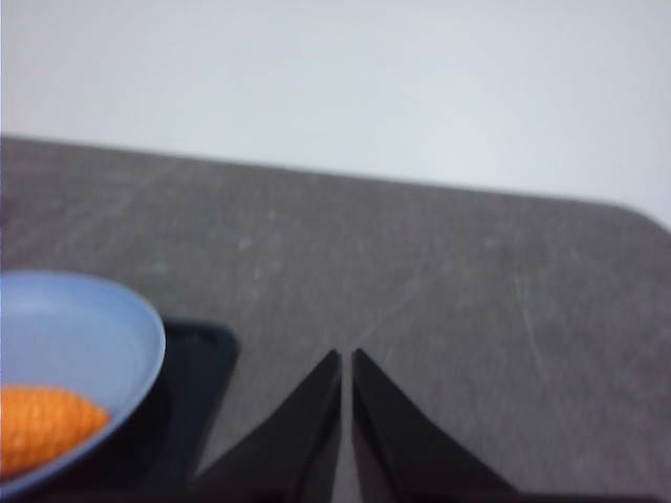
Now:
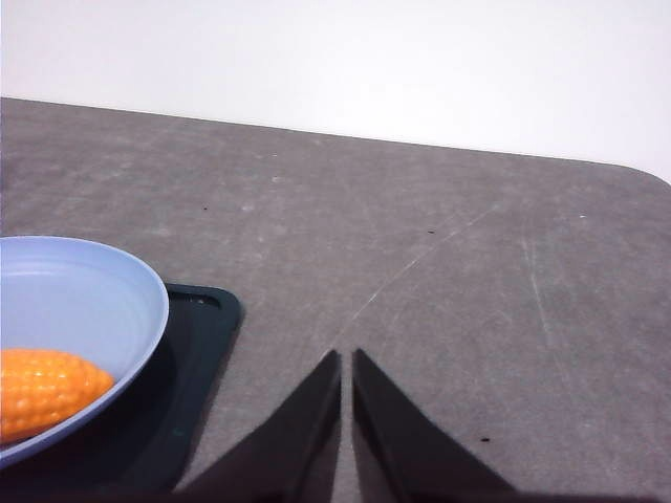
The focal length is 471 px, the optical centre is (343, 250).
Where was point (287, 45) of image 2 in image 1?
[285, 88]
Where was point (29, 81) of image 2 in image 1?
[33, 119]
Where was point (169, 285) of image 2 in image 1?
[166, 319]
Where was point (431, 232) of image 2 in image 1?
[425, 267]
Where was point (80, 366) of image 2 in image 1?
[76, 402]
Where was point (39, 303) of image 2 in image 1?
[37, 338]
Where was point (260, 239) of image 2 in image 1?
[257, 274]
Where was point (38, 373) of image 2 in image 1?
[35, 411]
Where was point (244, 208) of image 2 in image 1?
[242, 244]
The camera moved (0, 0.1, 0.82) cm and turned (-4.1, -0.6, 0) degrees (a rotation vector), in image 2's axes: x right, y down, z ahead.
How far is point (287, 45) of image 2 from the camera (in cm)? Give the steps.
In image 1: (285, 88)
Lens distortion: small
Corrected for the turn = (285, 88) rotated by (4.1, 0.6, 0) degrees = (288, 50)
Disparity in y = 50 - 45 = 5 px, too small to triangulate
Depth ≈ 65.1 cm
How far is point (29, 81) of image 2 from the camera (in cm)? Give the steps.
In image 1: (33, 119)
Lens distortion: small
Corrected for the turn = (33, 119) rotated by (4.1, 0.6, 0) degrees = (33, 83)
Disparity in x = 33 - 29 = 4 px, too small to triangulate
Depth ≈ 68.2 cm
